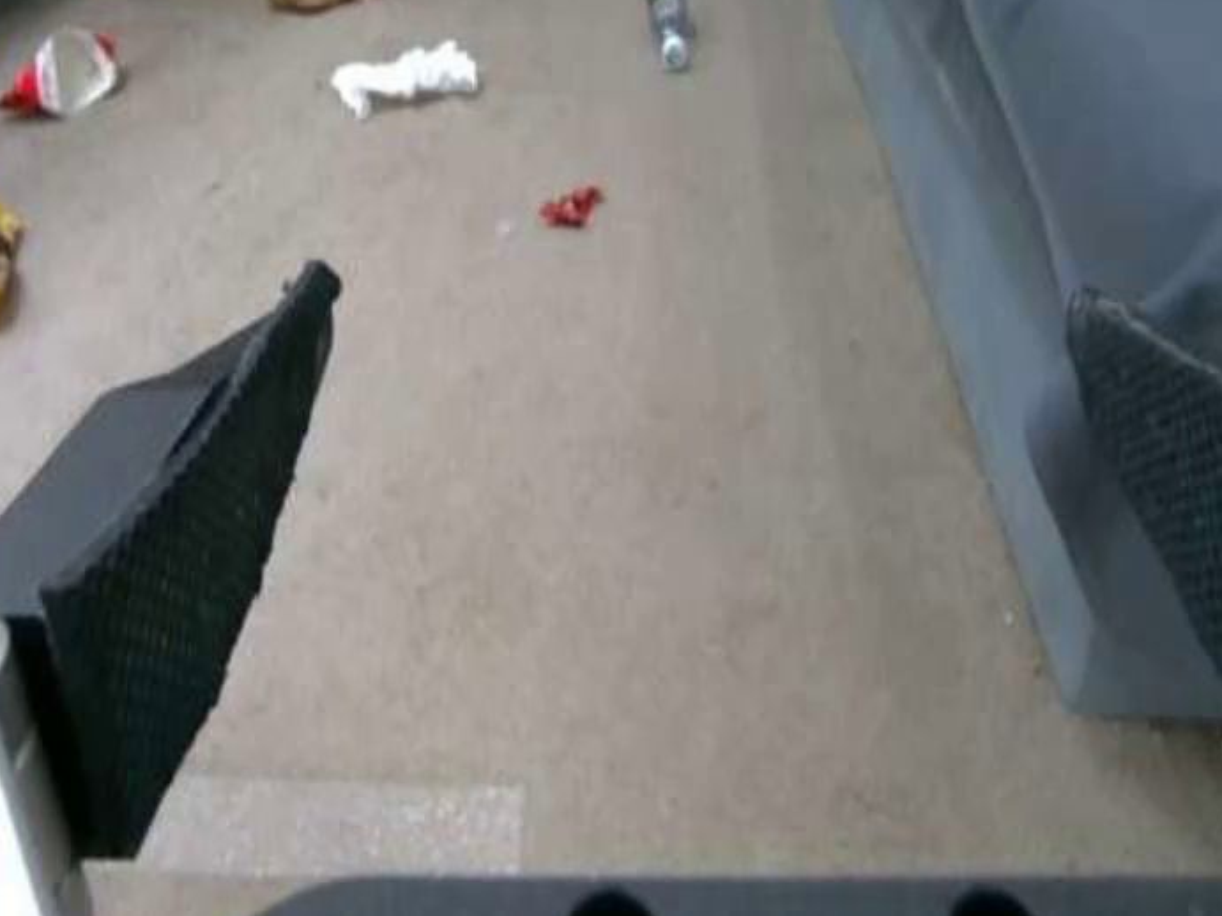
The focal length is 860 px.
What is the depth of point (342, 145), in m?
1.088
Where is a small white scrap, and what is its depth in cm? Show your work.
Position in the image: (427, 71)
Endpoints: (339, 95), (475, 62)
Size in pixels = sqrt((475 - 339)^2 + (95 - 62)^2) = 140 px
Physical size: about 18.5 cm
Depth = focal length * physical size / size in pixels = 860 * 18.5 / 140 = 113.6 cm
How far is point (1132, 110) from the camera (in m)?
0.414
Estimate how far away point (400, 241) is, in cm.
93.4
